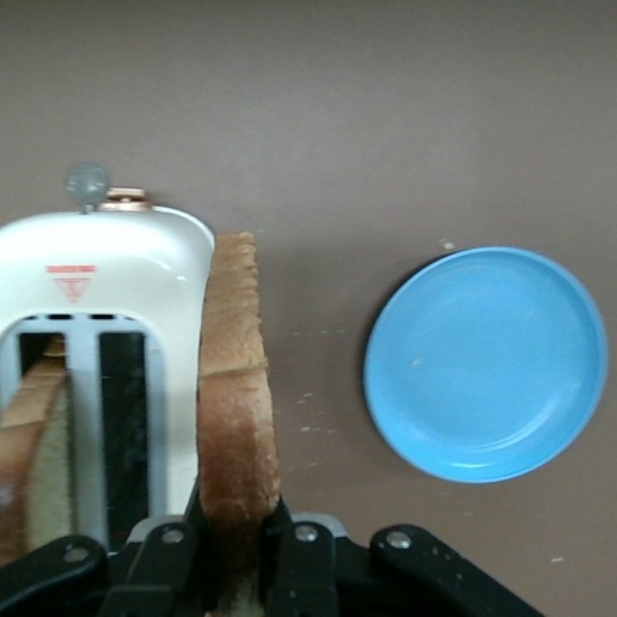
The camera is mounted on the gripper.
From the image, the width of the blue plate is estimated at 20cm.
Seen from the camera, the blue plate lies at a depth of 46cm.
